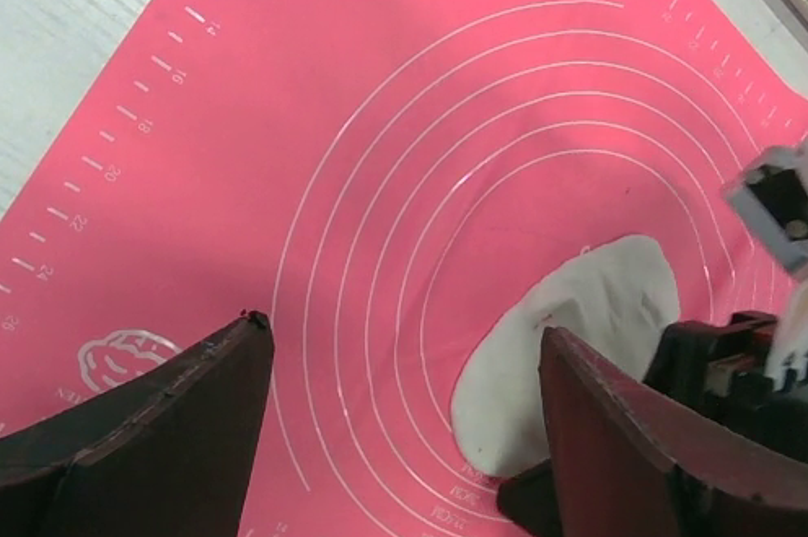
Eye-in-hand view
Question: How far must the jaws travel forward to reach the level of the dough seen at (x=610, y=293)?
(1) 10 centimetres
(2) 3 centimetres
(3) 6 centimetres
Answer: 1

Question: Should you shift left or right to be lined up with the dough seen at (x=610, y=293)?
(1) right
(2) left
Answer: 1

